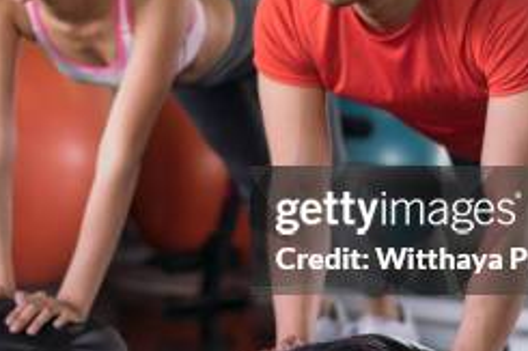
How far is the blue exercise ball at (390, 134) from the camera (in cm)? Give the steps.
Endpoints: (342, 144), (446, 152)
Real span ≈ 35.1 cm
Span in the image = sqrt((446 - 342)^2 + (152 - 144)^2) = 104 px
Focal length ≈ 1610 px
Distance = focal length * real span / span in the image = 1610 * 35.1 / 104 = 543.4 cm
